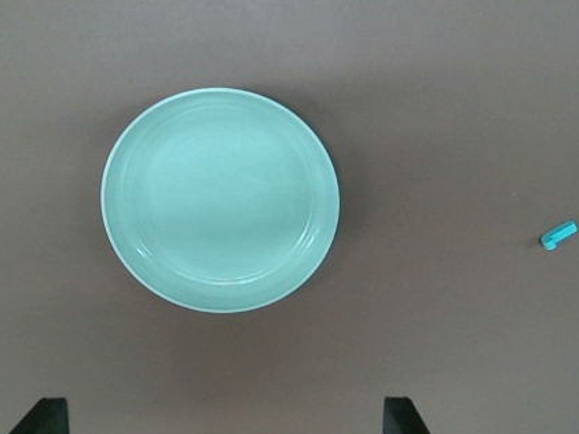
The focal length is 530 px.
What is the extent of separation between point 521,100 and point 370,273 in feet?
0.641

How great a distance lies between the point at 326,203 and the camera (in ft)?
1.475

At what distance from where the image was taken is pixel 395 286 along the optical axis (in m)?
0.498

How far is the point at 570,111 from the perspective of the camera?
1.491 feet

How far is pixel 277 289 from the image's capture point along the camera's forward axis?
0.471 meters

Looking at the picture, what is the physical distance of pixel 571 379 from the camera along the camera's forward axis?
53.9cm

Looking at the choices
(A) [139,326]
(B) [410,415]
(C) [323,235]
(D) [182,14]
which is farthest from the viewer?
(A) [139,326]

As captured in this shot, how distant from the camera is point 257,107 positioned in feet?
1.403

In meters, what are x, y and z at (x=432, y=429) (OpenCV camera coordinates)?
(0.144, 0.214, 0.547)

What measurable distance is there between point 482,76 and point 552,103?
0.214ft

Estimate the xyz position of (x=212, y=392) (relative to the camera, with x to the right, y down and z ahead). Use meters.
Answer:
(-0.077, 0.173, 0.526)

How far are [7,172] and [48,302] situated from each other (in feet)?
0.418

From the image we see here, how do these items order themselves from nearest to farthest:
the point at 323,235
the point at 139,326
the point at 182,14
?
1. the point at 182,14
2. the point at 323,235
3. the point at 139,326

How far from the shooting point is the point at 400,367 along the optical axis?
20.68 inches

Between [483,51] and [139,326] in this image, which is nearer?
[483,51]

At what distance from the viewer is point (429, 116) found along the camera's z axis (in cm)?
45.0

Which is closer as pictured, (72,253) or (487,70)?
(487,70)

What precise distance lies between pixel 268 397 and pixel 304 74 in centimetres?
31.3

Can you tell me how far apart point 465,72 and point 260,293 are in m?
0.254

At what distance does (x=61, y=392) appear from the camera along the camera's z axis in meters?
0.519

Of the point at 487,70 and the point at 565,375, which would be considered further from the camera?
the point at 565,375

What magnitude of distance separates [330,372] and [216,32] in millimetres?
332

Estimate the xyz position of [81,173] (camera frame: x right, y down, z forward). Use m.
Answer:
(-0.180, -0.037, 0.450)
